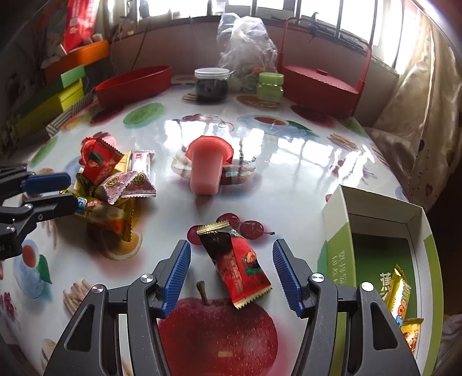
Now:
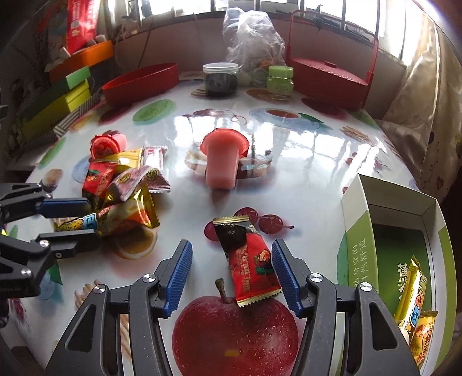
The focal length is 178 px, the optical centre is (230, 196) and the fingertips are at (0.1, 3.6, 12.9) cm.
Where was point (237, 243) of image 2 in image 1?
[222, 248]
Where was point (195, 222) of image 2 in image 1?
[179, 226]
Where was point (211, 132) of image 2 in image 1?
[197, 139]
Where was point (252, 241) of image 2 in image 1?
[237, 245]
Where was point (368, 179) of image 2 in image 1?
[350, 190]
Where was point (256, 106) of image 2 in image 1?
[245, 112]
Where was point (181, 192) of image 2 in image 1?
[167, 196]
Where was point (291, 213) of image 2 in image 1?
[272, 220]
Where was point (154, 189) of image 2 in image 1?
[140, 193]
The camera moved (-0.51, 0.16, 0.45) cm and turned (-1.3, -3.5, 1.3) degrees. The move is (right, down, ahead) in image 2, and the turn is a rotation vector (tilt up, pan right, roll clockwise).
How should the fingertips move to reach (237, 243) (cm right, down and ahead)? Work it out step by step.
In image 1: (222, 248)
Lens distortion: small
Without the rotation = (222, 248) rotated by (1.3, 3.5, -1.3) degrees = (234, 244)
Shift in x = 234 - 237 = -3 px, too small to triangulate
Depth: about 11.0 cm
Right of the camera = (x - centre x) * depth / focal length = (237 - 230) * 11.0 / 178 = 0.4 cm
Down from the camera = (y - centre y) * depth / focal length = (243 - 196) * 11.0 / 178 = 2.9 cm
From the fingertips = (right, down, depth) - fingertips = (0.4, 2.9, 11.0) - (0.1, 3.6, 12.9) = (0.3, -0.7, -1.9) cm
Between the fingers? maybe
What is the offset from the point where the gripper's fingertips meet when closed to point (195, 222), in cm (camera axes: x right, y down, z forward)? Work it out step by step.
In image 1: (179, 226)
Lens distortion: small
Without the rotation = (179, 226) rotated by (1.3, 3.5, -1.3) degrees = (191, 222)
Shift in x = 191 - 195 = -4 px, too small to triangulate
Depth: about 13.9 cm
Right of the camera = (x - centre x) * depth / focal length = (195 - 230) * 13.9 / 178 = -2.7 cm
Down from the camera = (y - centre y) * depth / focal length = (222 - 196) * 13.9 / 178 = 2.0 cm
From the fingertips = (right, down, depth) - fingertips = (-2.7, 2.0, 13.9) - (0.1, 3.6, 12.9) = (-2.8, -1.6, 1.0) cm
Between the fingers? maybe
